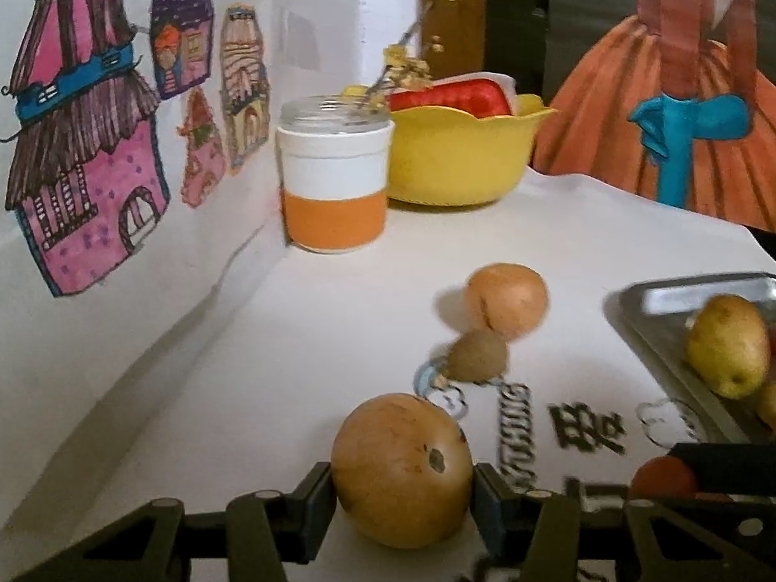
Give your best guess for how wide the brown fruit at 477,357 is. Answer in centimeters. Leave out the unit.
2.9
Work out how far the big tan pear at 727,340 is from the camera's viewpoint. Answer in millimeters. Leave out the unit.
198
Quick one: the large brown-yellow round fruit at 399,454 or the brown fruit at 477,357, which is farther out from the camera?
brown fruit
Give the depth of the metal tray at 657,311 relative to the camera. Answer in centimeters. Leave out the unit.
28.2
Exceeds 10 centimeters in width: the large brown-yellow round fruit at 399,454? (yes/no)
No
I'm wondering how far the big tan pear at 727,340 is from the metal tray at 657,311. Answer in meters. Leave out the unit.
0.087
